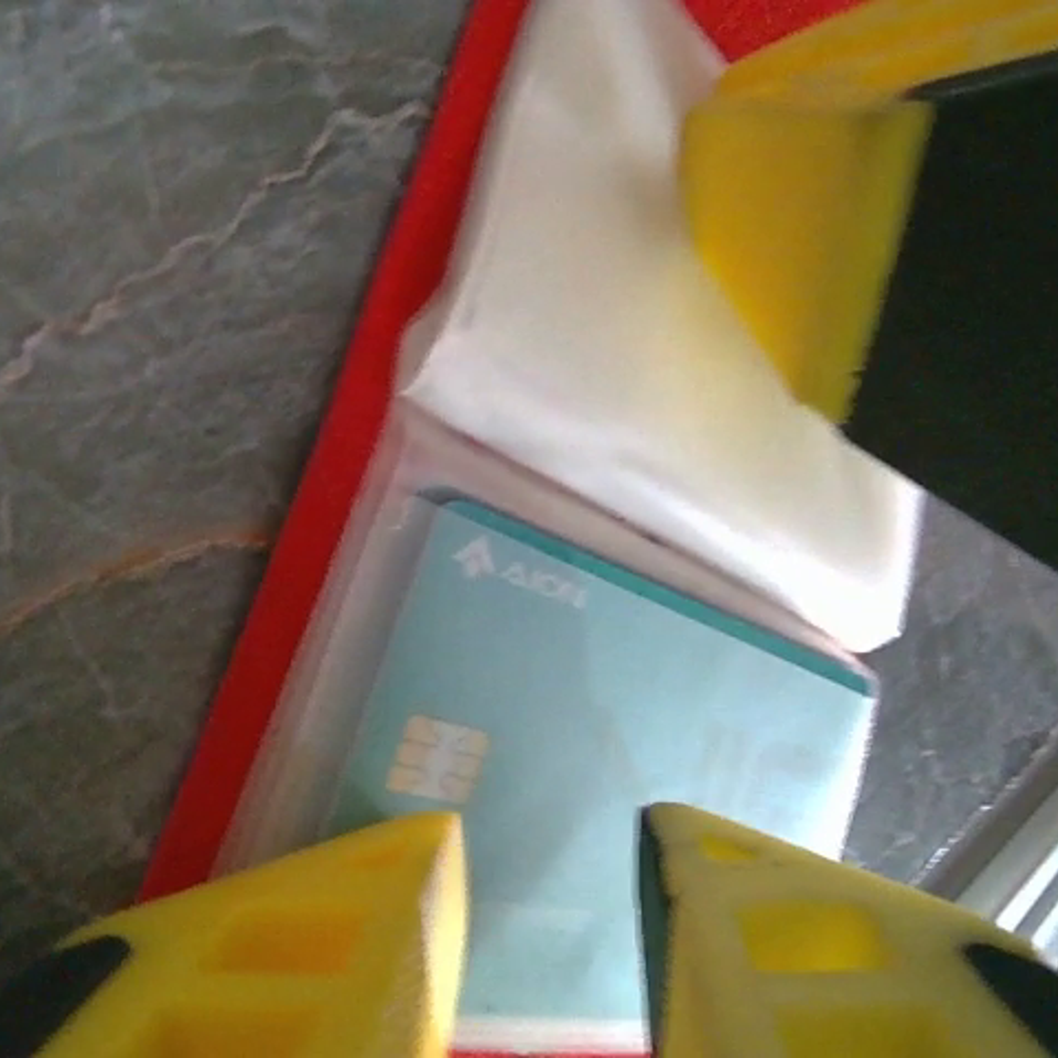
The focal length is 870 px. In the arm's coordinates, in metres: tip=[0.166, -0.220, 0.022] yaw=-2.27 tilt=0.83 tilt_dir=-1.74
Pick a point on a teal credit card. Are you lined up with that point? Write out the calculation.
Teal credit card: at (556, 693)
Going straight down, the gripper lands at: (517, 839)
Gap right in the image ~ 0.005 m
Gap up in the image ~ 0.016 m
Image right, in the arm's axes = (cos(yaw), sin(yaw)) = (cos(-2.27), sin(-2.27)) = (-0.644, -0.765)
Image up, in the arm's axes = (-sin(yaw), cos(yaw)) = (0.765, -0.644)
Move = gap right * image right + gap up * image up = 0.005 * (-0.644, -0.765) + 0.016 * (0.765, -0.644) = (0.009, -0.014) m
Goal = tip + move = (0.166, -0.220) + (0.009, -0.014) = (0.175, -0.234) m
Distance to move = sqrt(0.009**2 + (-0.014)**2) = 0.017 m
Lined up (within 0.02 m)? 0.017 < 0.02, so yes
